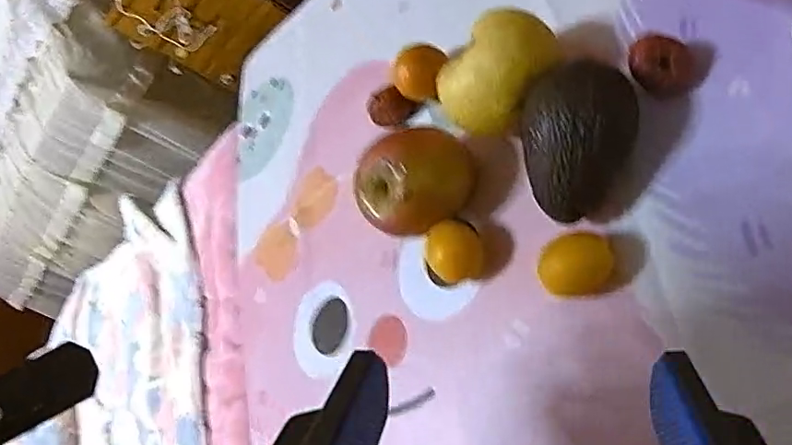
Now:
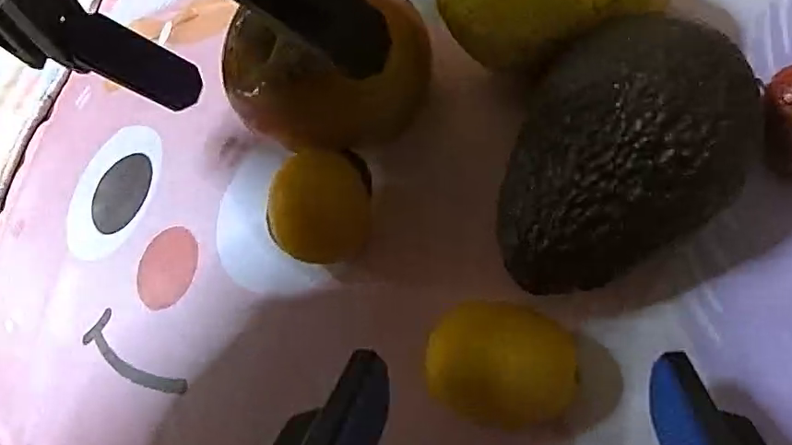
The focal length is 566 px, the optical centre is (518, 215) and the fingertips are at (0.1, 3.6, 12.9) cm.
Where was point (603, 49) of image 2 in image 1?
[533, 103]
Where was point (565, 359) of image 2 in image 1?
[598, 242]
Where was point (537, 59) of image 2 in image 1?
[514, 118]
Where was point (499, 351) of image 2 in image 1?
[571, 262]
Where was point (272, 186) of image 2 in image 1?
[424, 258]
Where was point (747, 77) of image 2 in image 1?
[611, 64]
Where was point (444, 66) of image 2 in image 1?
[476, 146]
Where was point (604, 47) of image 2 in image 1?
[533, 101]
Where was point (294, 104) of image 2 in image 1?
[415, 208]
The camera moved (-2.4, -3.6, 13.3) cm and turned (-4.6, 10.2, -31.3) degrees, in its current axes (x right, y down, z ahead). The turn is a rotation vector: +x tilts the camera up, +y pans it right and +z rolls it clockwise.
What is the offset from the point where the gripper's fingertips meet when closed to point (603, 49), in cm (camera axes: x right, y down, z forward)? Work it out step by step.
Match in image 1: (533, 103)
Lens distortion: small
Corrected for the turn = (533, 103) rotated by (4.6, -10.2, 31.3) degrees = (506, 54)
Disparity in x = 506 - 603 = -97 px
Pixels from centre = 506 - 518 = -12 px
Depth = (focal length * move right - pixels from centre * move ahead) / disparity = (566 * (-2.4) - (-12) * 13.3) / (-97) = (-1358.4 - (-159.6)) / (-97) = -1198.8 / (-97) = 12.4 cm
Right of the camera: about 1.9 cm
Down from the camera: about -3.8 cm
Offset = (right, down, depth) - fingertips = (1.9, -3.8, 12.4) - (0.1, 3.6, 12.9) = (1.8, -7.4, -0.5) cm
Is that point where the fingertips would close? no
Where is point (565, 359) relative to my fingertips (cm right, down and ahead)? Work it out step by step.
Match in image 1: (598, 242)
Lens distortion: small
Corrected for the turn = (598, 242) rotated by (4.6, -10.2, 31.3) degrees = (488, 209)
Disparity in y = 209 - 359 = -150 px
Pixels from centre = 209 - 215 = -6 px
Depth = (focal length * move down - pixels from centre * move ahead) / disparity = (566 * (-3.6) - (-6) * 13.3) / (-150) = (-2037.6 - (-79.8)) / (-150) = -1957.8 / (-150) = 13.1 cm
Right of the camera = (x - centre x) * depth / focal length = (565 - 518) * 13.1 / 566 = 1.1 cm
Down from the camera = (y - centre y) * depth / focal length = (359 - 215) * 13.1 / 566 = 3.3 cm
Offset = (right, down, depth) - fingertips = (1.1, 3.3, 13.1) - (0.1, 3.6, 12.9) = (1.0, -0.3, 0.2) cm
Is that point where the fingertips would close? yes
